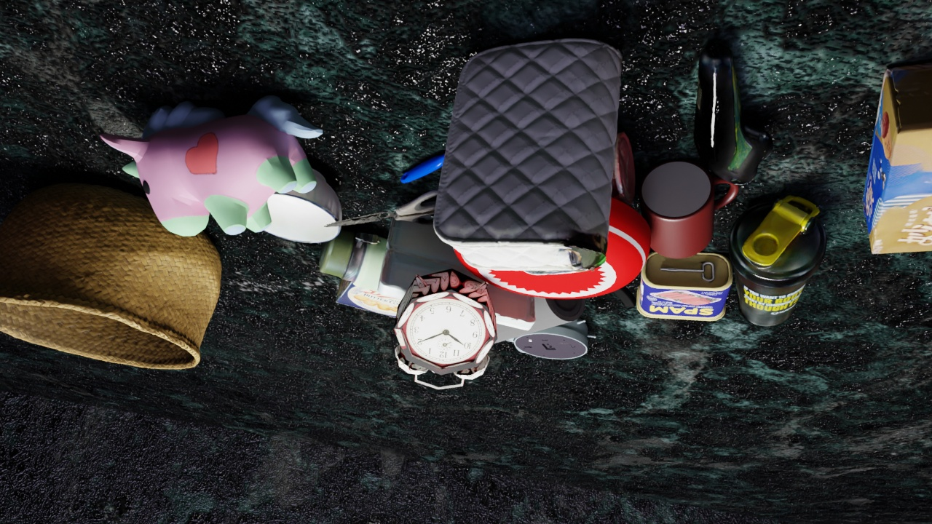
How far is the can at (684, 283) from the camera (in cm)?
88.0
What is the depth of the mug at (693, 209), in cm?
70.3
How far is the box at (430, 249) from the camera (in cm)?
83.9
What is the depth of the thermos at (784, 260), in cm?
77.4
